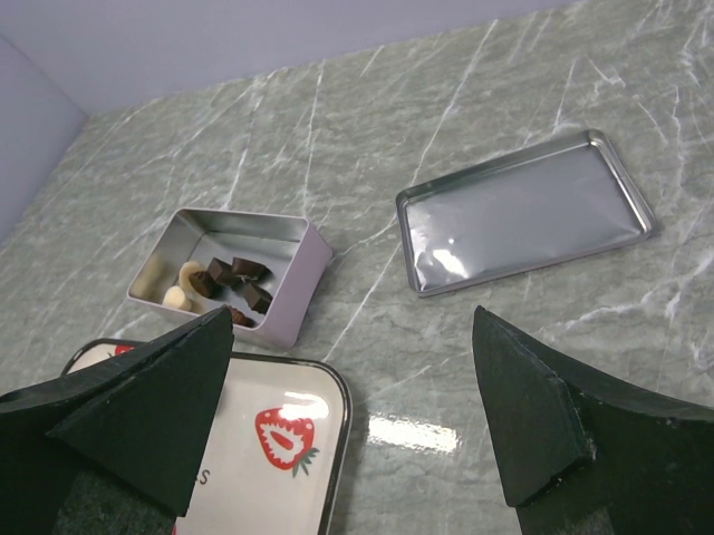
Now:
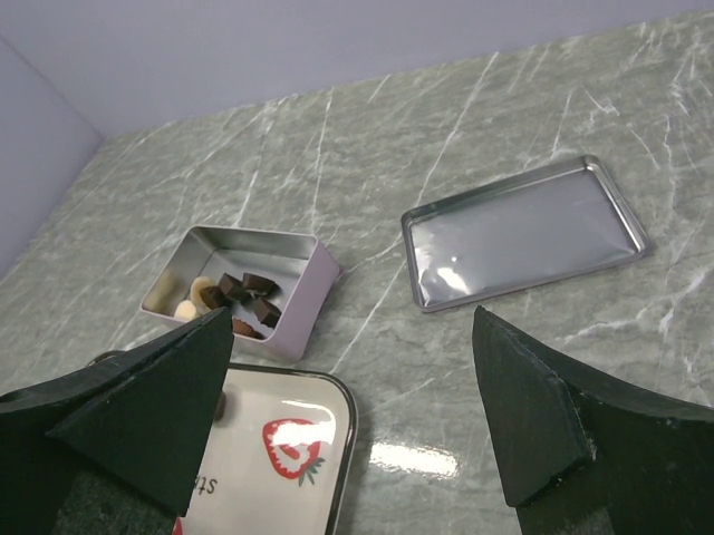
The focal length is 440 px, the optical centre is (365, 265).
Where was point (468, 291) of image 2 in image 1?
[465, 275]
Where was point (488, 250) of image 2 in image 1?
[486, 231]
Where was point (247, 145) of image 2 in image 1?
[235, 122]
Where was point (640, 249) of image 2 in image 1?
[646, 229]
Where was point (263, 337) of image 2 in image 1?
[255, 324]
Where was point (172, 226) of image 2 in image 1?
[160, 209]
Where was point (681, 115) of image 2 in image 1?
[691, 85]
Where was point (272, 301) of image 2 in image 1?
[263, 286]
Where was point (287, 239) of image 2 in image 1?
[278, 221]
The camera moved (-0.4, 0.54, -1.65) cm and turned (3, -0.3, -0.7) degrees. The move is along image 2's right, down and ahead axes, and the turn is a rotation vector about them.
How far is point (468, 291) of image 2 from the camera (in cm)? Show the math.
In image 1: (465, 275)
Lens distortion: small
Without the rotation = (465, 275) rotated by (-3, 0.3, 0.7) degrees = (467, 299)
Disparity in y = 299 − 291 = 8 px, too small to triangulate
Estimated depth ≈ 38.4 cm
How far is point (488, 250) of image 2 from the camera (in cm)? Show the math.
In image 1: (486, 231)
Lens distortion: small
Without the rotation = (486, 231) rotated by (-3, 0.3, 0.7) degrees = (488, 256)
Disparity in y = 256 − 250 = 6 px, too small to triangulate
Estimated depth ≈ 40.0 cm
